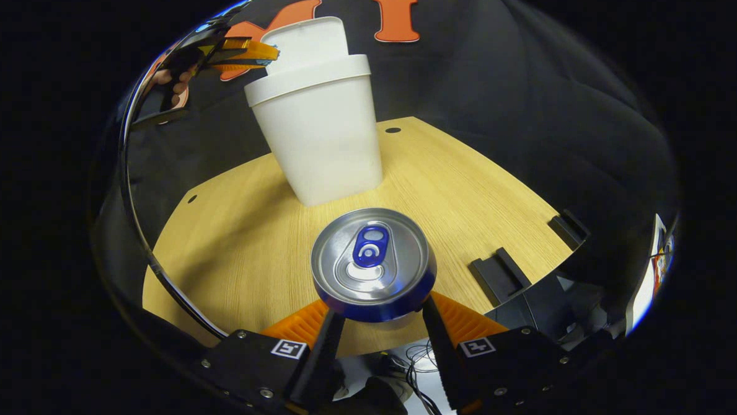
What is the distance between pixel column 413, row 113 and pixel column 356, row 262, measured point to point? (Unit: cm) around 74.8 centimetres
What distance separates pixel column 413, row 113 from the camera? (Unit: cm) around 67.2 centimetres
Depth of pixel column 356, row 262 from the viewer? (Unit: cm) around 9.7 centimetres
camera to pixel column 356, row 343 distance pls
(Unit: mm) around 178 millimetres
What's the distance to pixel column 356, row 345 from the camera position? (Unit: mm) around 176 millimetres
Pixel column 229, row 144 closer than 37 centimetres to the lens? no
